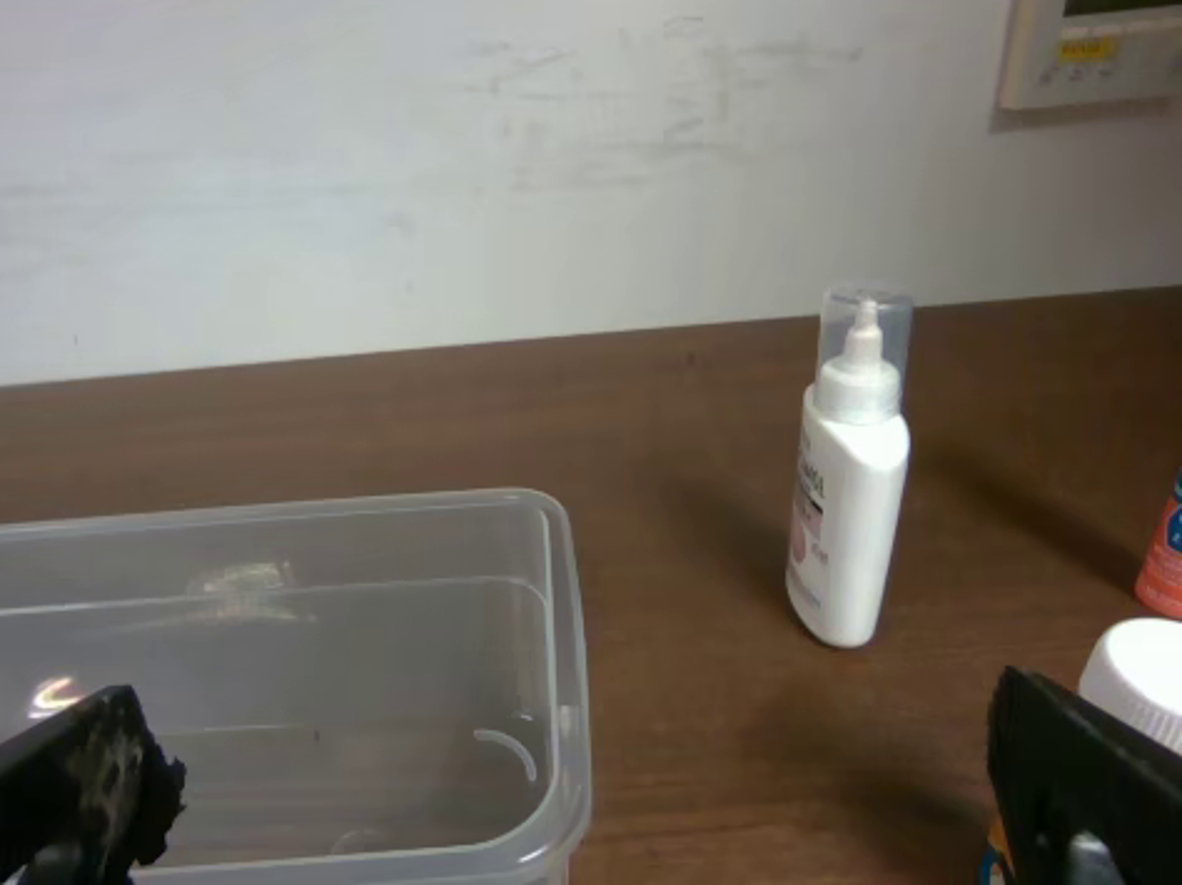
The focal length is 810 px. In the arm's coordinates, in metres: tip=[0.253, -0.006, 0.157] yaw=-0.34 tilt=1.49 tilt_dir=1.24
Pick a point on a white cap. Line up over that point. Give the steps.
White cap: at (1168, 674)
Going straight down, the gripper lands: below the picture
Offset right in the picture ≈ 0.127 m
Offset up in the picture ≈ 0.058 m
Picture right, in the arm's axes = (cos(yaw), sin(yaw)) = (cos(-0.34), sin(-0.34)) = (0.943, -0.333)
Picture up, in the arm's axes = (-sin(yaw), cos(yaw)) = (0.333, 0.943)
Move = offset right × picture right + offset up × picture up = 0.127 × (0.943, -0.333) + 0.058 × (0.333, 0.943) = (0.139, 0.012) m
Target = tip + move = (0.253, -0.006) + (0.139, 0.012) = (0.392, 0.006) m
Distance to move = √(0.139² + 0.012²) = 0.140 m
Lined up already (within 0.02 m)? 0.140 ≥ 0.02, so no
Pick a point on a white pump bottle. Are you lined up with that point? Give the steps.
White pump bottle: at (856, 432)
Going straight down, the gripper lands: below the picture
Offset right in the picture ≈ 0.104 m
Offset up in the picture ≈ 0.181 m
Picture right, in the arm's axes = (cos(yaw), sin(yaw)) = (cos(-0.34), sin(-0.34)) = (0.943, -0.333)
Picture up, in the arm's axes = (-sin(yaw), cos(yaw)) = (0.333, 0.943)
Move = offset right × picture right + offset up × picture up = 0.104 × (0.943, -0.333) + 0.181 × (0.333, 0.943) = (0.158, 0.136) m
Target = tip + move = (0.253, -0.006) + (0.158, 0.136) = (0.411, 0.130) m
Distance to move = √(0.158² + 0.136²) = 0.208 m
Lined up (within 0.02 m)? 0.208 ≥ 0.02, so no
